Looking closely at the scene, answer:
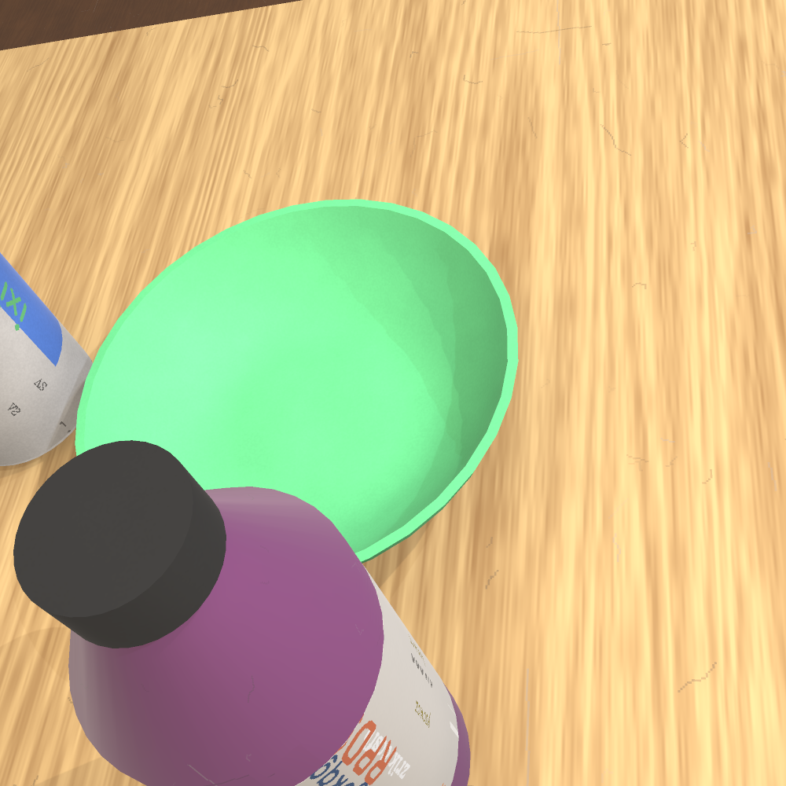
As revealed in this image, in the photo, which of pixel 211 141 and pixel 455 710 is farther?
pixel 211 141

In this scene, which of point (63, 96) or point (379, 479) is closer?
point (379, 479)

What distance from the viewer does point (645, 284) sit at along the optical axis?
330mm

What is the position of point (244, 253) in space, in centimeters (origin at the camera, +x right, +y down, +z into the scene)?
(-5.1, -4.8, 35.1)

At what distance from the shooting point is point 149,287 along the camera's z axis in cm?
34.4

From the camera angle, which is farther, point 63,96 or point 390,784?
point 63,96

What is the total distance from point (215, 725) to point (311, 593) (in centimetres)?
2.7

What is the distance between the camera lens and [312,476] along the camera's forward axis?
1.042 ft

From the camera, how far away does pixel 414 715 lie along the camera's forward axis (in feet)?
0.70

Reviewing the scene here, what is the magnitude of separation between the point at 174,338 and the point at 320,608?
0.19 meters

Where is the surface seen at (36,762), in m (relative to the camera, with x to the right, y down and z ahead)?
(-0.102, 0.105, 0.293)

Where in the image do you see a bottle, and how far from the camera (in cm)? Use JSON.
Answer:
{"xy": [228, 633], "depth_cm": 16.6}

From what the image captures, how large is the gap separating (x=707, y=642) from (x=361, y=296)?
6.18 inches

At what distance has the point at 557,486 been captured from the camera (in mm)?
298

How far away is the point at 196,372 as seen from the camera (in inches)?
13.66

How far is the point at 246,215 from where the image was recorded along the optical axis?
0.40 metres

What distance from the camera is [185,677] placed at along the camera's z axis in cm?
16.6

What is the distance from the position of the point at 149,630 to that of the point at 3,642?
18.7 centimetres
